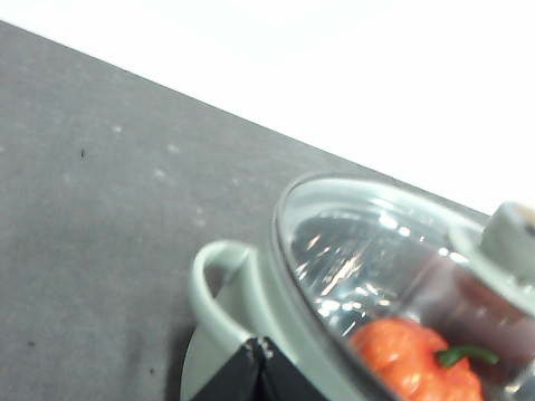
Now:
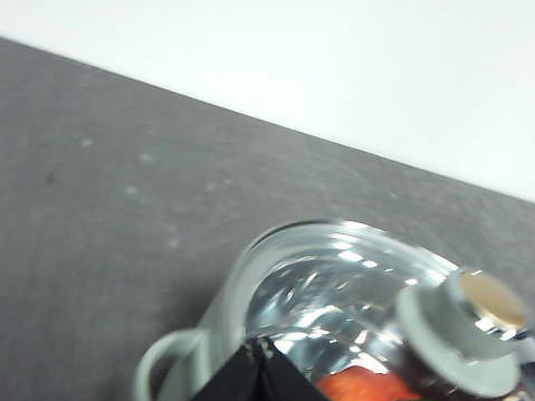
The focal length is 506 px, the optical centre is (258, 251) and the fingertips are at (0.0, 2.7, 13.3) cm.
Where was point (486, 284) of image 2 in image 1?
out of view
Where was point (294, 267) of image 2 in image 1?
[324, 234]
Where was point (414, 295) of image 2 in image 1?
[465, 234]
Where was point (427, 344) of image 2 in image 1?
[485, 270]
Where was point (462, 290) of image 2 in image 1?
[519, 215]
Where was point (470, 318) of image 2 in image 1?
[531, 236]
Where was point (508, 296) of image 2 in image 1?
out of view
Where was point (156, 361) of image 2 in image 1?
[209, 264]
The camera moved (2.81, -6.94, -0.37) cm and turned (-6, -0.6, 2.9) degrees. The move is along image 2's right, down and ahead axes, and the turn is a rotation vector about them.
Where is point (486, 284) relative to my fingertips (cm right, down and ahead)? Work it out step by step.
In image 1: out of view, so can't triangulate
Depth: about 25.6 cm
Right of the camera: about 11.4 cm
Down from the camera: about 1.6 cm
Offset = (right, down, depth) - fingertips = (11.4, 1.6, 25.6) - (0.0, 2.7, 13.3) = (11.4, -1.1, 12.3) cm
Would the fingertips close on that exact spot? no
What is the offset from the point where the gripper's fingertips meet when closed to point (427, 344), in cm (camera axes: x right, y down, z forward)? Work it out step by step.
In image 1: (485, 270)
Lens distortion: small
Corrected for the turn = (485, 270) rotated by (6, 0.6, -2.9) degrees = (491, 205)
Shift in y = 205 - 344 = -139 px
Pixels from centre = 205 - 251 = -46 px
Depth = (focal length * move down - pixels from centre * move ahead) / shift = (506 * (-6.94) - (-46) * (-0.37)) / (-139) = (-3511.64 - 17.02) / (-139) = -3528.66 / (-139) = 25.4 cm
Right of the camera = (x - centre x) * depth / focal length = (427 - 258) * 25.4 / 506 = 8.5 cm
Down from the camera = (y - centre y) * depth / focal length = (344 - 251) * 25.4 / 506 = 4.7 cm
Offset = (right, down, depth) - fingertips = (8.5, 4.7, 25.4) - (0.0, 2.7, 13.3) = (8.5, 2.0, 12.1) cm
Would the fingertips close on that exact spot? no
